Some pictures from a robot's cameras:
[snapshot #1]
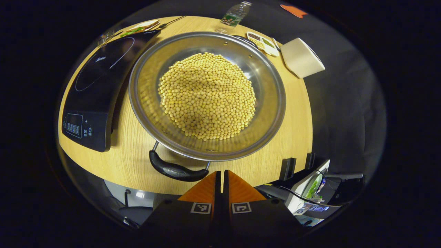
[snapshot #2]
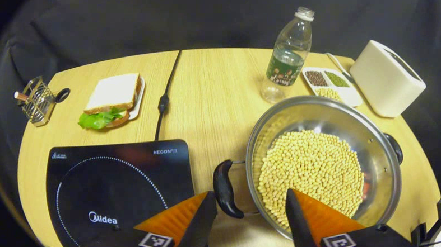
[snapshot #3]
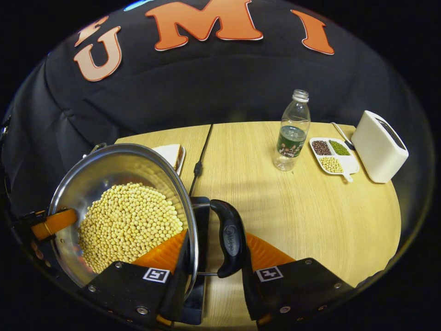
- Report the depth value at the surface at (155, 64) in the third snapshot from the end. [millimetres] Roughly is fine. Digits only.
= 131
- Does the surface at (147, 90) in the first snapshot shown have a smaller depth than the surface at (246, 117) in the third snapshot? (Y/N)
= Y
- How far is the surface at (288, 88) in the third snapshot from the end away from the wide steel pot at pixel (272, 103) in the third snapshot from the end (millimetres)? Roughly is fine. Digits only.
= 186
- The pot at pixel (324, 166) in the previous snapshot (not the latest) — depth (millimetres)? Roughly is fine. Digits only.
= 237
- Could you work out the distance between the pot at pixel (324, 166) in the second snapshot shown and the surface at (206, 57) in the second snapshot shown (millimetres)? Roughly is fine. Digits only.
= 411
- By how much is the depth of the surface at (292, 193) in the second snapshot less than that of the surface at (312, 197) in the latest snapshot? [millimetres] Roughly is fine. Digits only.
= 145
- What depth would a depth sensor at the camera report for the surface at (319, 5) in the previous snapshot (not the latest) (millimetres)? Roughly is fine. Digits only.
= 372
